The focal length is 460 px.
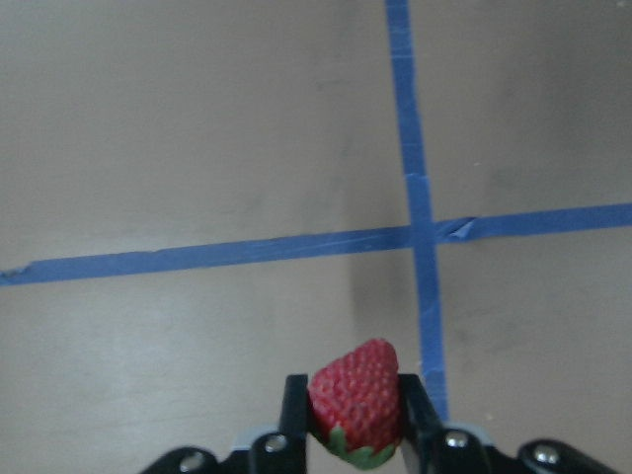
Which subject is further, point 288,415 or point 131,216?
point 131,216

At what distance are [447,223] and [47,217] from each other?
0.576ft

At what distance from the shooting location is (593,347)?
205 millimetres

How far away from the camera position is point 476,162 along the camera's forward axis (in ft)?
0.65

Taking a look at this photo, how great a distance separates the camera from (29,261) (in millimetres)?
203

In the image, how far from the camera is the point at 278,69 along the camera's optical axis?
0.20 meters

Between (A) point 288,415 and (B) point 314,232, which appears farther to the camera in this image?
(B) point 314,232

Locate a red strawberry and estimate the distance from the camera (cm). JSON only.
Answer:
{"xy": [355, 403], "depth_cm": 13.5}

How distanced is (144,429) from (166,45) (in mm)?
170

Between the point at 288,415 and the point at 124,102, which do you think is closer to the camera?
the point at 288,415

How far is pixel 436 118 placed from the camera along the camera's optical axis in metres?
0.20

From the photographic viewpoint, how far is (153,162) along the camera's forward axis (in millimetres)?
199

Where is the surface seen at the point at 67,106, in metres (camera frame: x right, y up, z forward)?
(-0.108, 0.057, 0.197)

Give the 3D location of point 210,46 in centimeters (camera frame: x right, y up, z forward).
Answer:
(-4.5, 8.2, 19.5)

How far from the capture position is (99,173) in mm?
200

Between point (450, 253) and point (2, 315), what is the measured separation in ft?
0.66

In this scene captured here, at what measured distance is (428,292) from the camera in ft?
0.67

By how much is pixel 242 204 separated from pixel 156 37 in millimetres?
80
